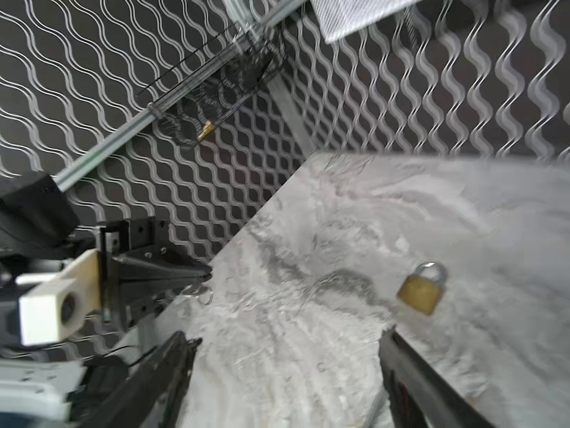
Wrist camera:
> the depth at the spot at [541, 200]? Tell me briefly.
That's 35.5 cm.
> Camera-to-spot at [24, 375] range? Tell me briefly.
I'd say 36.6 cm.
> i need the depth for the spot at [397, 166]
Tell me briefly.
Estimated at 57.6 cm.
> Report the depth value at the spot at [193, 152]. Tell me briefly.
70.1 cm.
